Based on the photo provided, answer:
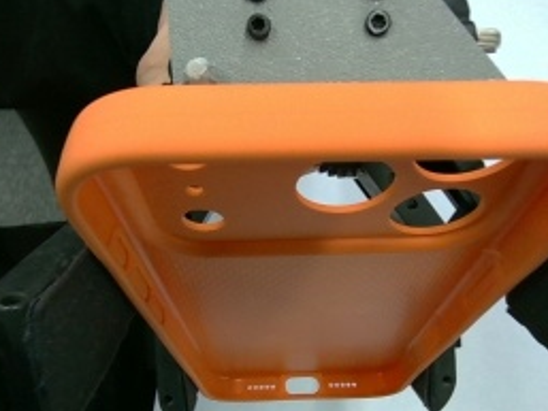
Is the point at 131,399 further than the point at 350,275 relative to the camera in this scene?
Yes

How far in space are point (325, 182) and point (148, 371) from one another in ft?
0.598

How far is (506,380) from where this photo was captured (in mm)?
244

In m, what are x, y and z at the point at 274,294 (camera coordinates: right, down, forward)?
(0.000, 0.019, 0.097)

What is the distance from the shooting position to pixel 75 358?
0.073 m

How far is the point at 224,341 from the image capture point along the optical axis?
0.428ft

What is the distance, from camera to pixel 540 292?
0.277 feet

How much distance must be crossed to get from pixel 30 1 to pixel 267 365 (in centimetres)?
20.8

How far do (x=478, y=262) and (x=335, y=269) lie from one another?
27 millimetres

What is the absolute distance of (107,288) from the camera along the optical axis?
82 millimetres

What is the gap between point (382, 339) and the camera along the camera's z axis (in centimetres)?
13.3

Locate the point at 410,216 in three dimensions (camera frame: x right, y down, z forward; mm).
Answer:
(44, 3, 150)

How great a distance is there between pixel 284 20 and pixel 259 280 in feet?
0.162

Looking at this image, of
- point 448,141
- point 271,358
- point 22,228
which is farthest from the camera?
point 22,228

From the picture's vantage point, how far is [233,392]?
171mm

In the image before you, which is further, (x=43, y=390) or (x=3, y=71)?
(x=3, y=71)

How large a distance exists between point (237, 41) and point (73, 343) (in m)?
0.059

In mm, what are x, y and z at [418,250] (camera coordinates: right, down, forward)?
(26, 8, 83)

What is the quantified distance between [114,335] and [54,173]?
48.1 centimetres

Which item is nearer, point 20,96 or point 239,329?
point 239,329

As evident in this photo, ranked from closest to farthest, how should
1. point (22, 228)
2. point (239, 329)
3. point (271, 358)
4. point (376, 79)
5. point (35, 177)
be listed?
point (376, 79) < point (239, 329) < point (271, 358) < point (22, 228) < point (35, 177)

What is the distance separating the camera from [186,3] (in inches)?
3.38

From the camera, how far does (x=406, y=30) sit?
0.273 ft
